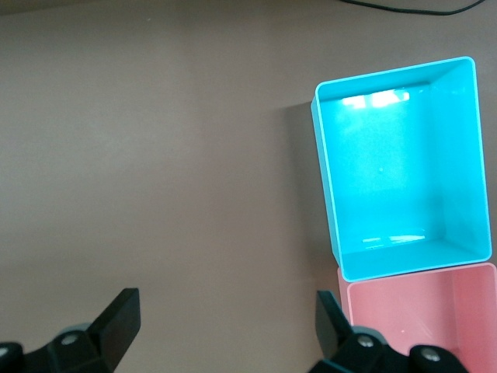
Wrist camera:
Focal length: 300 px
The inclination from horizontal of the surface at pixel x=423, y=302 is 0°.
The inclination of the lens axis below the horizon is 84°.
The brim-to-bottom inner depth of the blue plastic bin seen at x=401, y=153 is 10 centimetres.
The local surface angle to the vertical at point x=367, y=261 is 4°.
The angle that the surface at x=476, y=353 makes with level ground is 82°.
